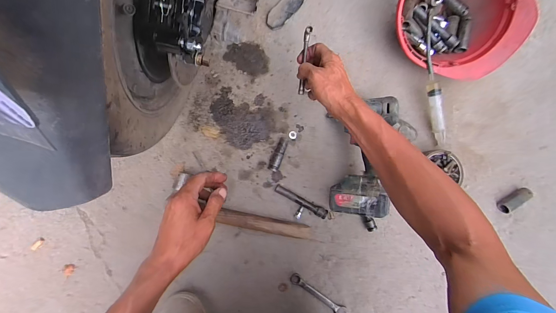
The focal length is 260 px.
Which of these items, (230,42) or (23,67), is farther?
(230,42)

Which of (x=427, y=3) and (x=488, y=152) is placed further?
(x=488, y=152)

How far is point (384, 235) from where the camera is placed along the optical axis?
619 millimetres

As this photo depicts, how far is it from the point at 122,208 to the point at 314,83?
471 millimetres

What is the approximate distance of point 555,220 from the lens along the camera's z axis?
2.154 ft

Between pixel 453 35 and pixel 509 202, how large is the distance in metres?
0.43

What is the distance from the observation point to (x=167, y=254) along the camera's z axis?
1.137 ft

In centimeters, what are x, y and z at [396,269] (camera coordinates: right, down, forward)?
(27.1, 25.8, 60.4)

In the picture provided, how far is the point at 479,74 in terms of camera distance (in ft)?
2.00

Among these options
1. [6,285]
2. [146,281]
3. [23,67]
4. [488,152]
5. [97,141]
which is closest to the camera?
[23,67]

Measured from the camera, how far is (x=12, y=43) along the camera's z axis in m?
0.12

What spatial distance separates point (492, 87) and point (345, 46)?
39.4 centimetres

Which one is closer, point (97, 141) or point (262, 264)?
point (97, 141)

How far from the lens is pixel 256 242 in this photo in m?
0.58

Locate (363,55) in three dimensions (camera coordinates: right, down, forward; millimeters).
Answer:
(207, -245, 641)

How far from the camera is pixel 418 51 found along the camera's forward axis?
24.22 inches

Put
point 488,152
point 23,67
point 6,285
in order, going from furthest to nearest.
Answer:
point 488,152 → point 6,285 → point 23,67

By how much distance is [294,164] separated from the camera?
0.61 meters

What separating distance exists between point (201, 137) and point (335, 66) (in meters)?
0.33

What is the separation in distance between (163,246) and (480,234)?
0.39 meters

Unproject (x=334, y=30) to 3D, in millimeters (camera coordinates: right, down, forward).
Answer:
(135, -301, 632)

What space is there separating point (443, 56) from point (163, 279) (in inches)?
28.73

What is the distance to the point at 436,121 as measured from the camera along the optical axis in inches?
24.37
